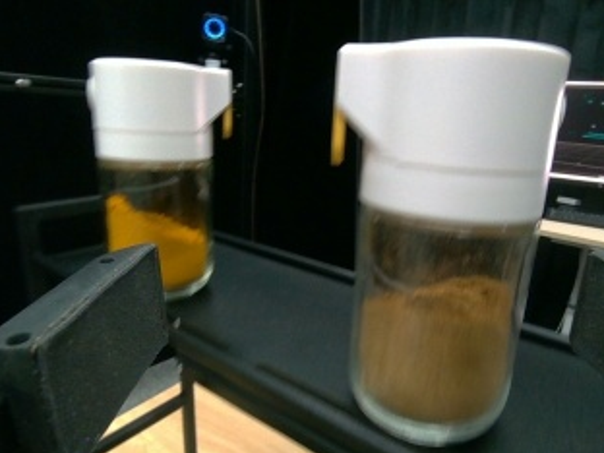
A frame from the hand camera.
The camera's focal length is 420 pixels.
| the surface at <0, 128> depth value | 81 centimeters |
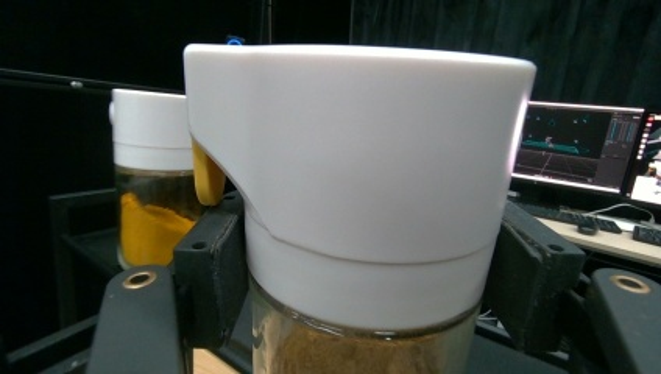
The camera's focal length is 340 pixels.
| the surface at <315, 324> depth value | 7 centimeters |
